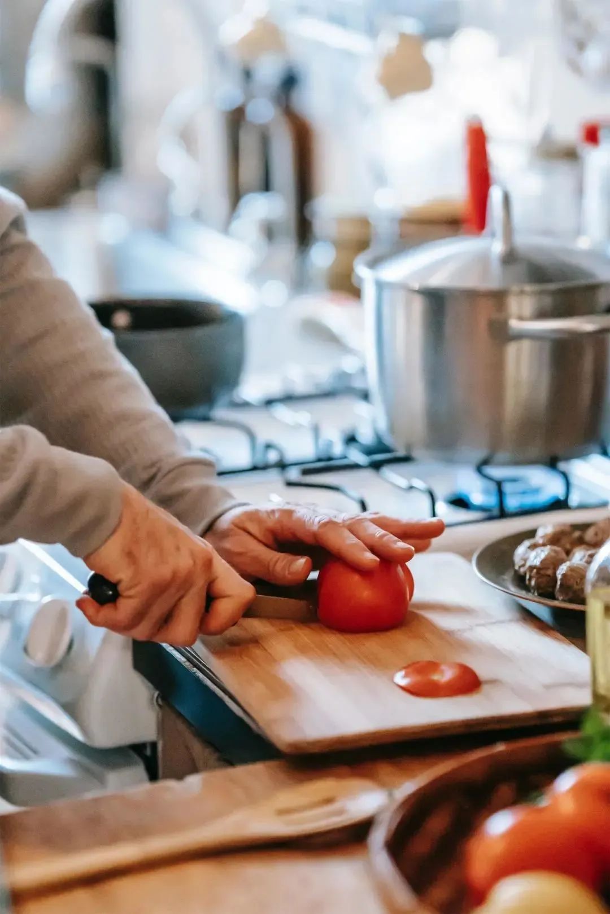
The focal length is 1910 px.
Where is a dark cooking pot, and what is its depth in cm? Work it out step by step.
Location: (179, 348)
Edges: (93, 303), (238, 383)
Span in the image = √((238 - 93)² + (383 - 303)²) = 166 px
Real span ≈ 16.9 cm
Depth = focal length × real span / span in the image = 1910 × 16.9 / 166 = 194.5 cm
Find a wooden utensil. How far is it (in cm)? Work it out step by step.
Location: (218, 835)
Edges: (7, 882), (386, 791)
Span in the image = √((386 - 7)² + (882 - 791)²) = 390 px
Real span ≈ 24.9 cm
Depth = focal length × real span / span in the image = 1910 × 24.9 / 390 = 121.9 cm
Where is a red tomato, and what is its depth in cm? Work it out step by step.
Location: (528, 849)
Edges: (466, 852), (591, 846)
Span in the image = √((591 - 466)² + (852 - 846)²) = 125 px
Real span ≈ 7.3 cm
Depth = focal length × real span / span in the image = 1910 × 7.3 / 125 = 111.5 cm
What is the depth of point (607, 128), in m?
2.019
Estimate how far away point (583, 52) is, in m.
2.080
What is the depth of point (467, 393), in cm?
170.9
